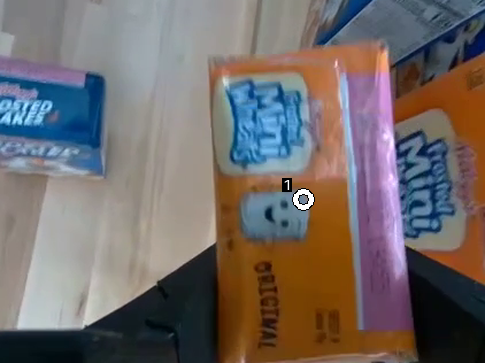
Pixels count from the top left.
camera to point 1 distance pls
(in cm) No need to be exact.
8
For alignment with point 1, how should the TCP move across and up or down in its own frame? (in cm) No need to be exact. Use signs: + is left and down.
(+0, -3)
